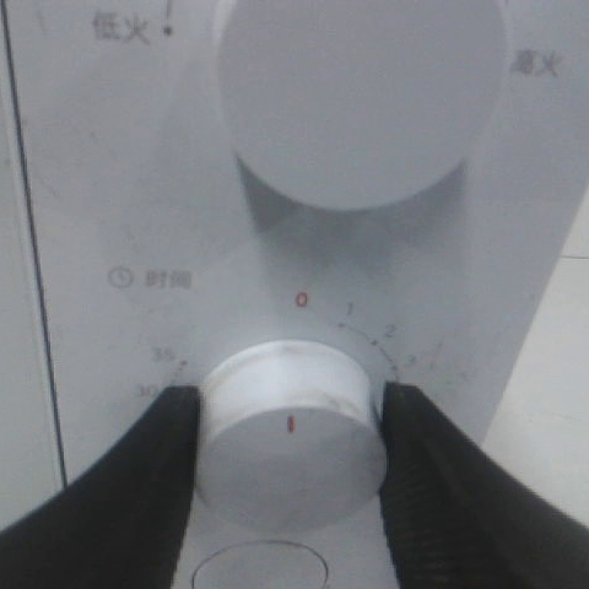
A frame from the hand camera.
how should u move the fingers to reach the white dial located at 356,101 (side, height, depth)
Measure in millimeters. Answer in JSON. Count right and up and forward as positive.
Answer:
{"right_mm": 8, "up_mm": 65, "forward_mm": -22}
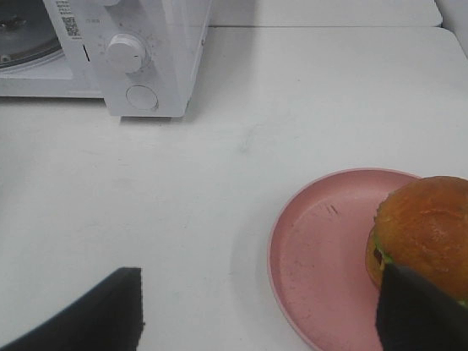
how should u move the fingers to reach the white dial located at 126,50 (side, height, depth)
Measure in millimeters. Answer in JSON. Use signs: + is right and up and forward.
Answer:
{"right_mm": -130, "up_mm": 47, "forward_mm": 358}
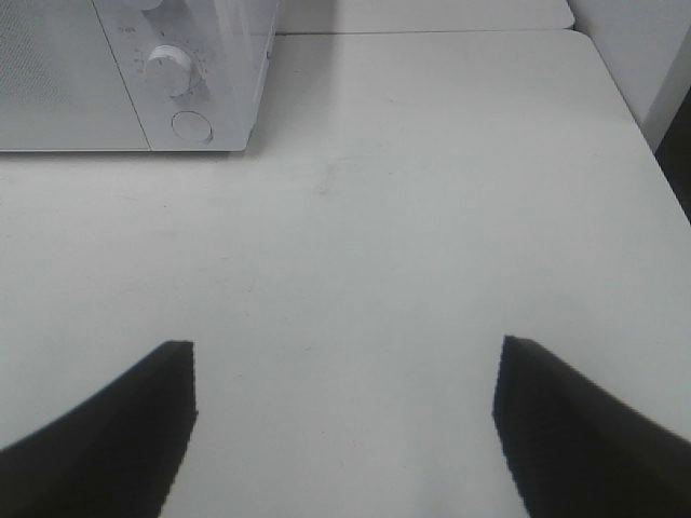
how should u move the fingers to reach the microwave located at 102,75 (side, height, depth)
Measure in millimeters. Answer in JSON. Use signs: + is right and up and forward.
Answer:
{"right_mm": -200, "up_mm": 37, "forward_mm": 386}
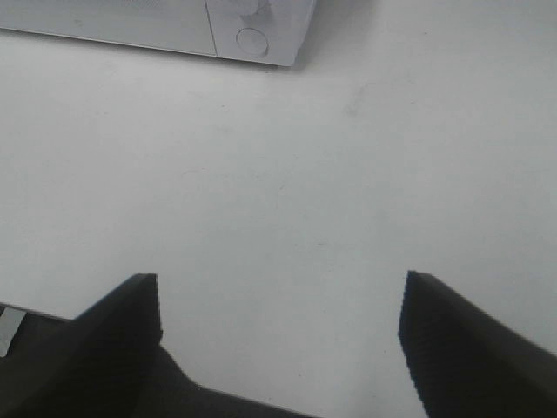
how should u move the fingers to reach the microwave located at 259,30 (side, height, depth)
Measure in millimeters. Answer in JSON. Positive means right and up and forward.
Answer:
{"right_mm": -12, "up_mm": 67, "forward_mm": 399}
